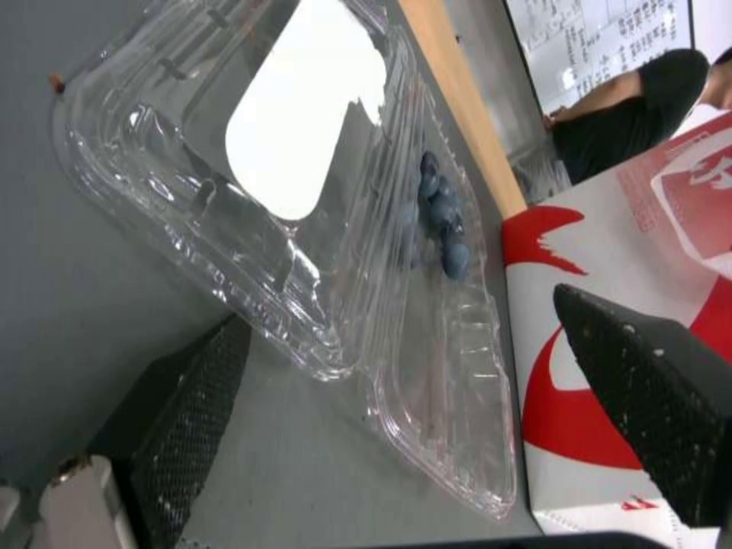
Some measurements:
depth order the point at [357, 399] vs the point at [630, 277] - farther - The point at [630, 277]
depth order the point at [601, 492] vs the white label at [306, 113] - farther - The point at [601, 492]
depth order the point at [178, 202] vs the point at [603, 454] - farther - The point at [603, 454]
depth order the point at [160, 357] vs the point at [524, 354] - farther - The point at [524, 354]
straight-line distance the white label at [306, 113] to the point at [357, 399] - 4.2 inches
